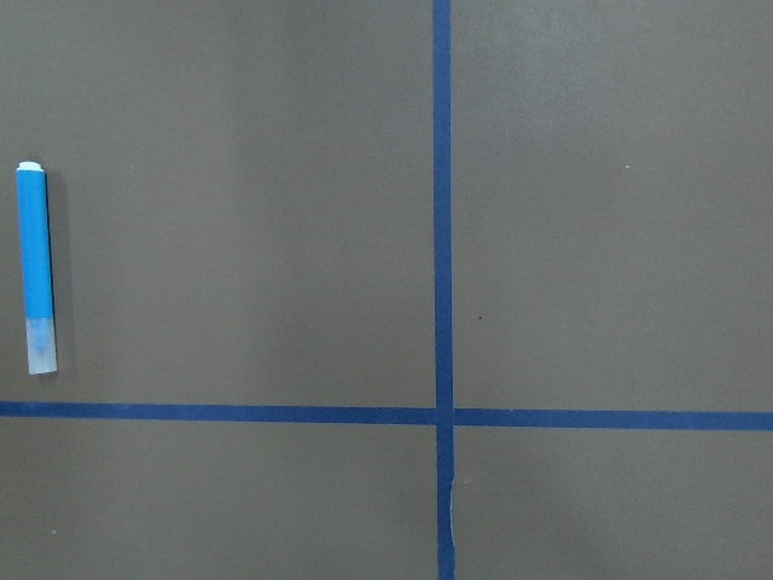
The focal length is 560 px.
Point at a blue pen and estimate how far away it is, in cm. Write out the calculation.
Location: (30, 175)
Edge pixels: (30, 162), (43, 372)
Size in pixels = sqrt((43 - 30)**2 + (372 - 162)**2) = 210 px
True size ~ 13.4 cm
Depth = focal length * true size / size in pixels = 560 * 13.4 / 210 = 35.7 cm
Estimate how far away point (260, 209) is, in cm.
34.0
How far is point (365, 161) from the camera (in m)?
0.33
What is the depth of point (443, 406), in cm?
32.7
